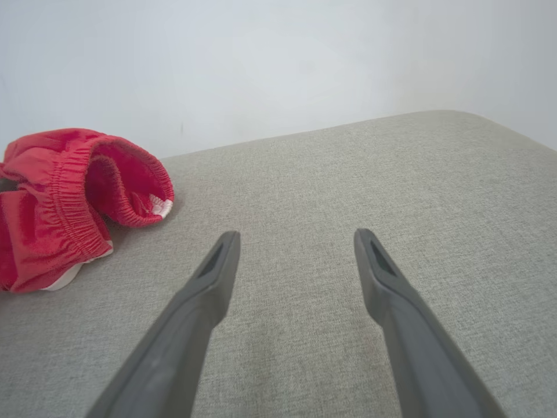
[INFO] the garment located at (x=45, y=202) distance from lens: 193 millimeters
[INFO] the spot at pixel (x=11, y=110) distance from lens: 558 millimeters
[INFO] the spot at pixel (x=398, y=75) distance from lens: 545 millimeters
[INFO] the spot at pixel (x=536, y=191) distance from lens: 217 millimeters
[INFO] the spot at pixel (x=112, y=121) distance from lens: 576 millimeters
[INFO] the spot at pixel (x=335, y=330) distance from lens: 154 millimeters
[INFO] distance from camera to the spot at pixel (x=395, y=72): 543 millimeters
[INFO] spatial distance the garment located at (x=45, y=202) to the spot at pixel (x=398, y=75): 577 millimeters
